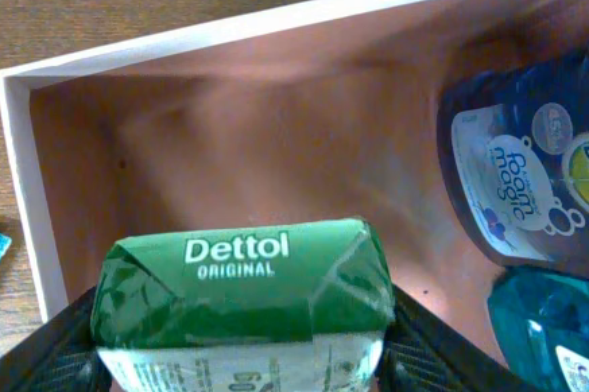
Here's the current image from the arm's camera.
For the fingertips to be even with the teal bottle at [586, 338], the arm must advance 1.1 inches.
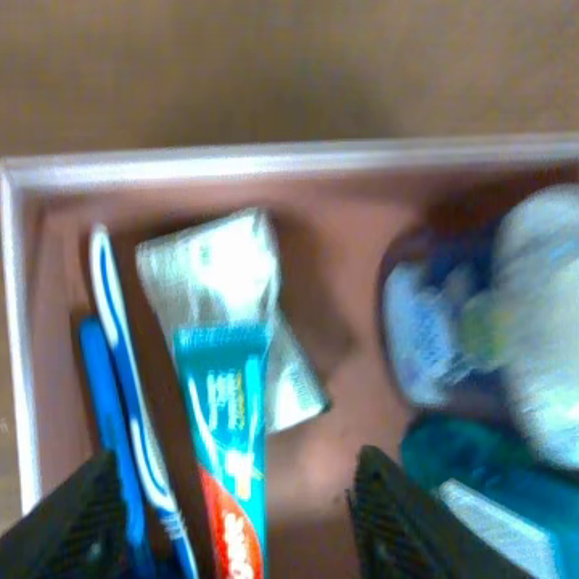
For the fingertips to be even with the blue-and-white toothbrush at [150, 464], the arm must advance 3.6 inches.
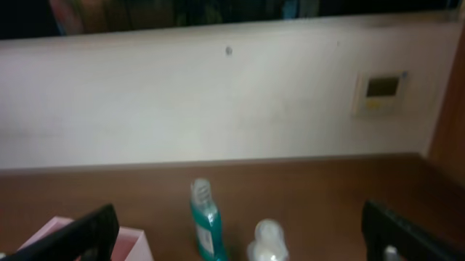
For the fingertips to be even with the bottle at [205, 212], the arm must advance 8.3 inches.
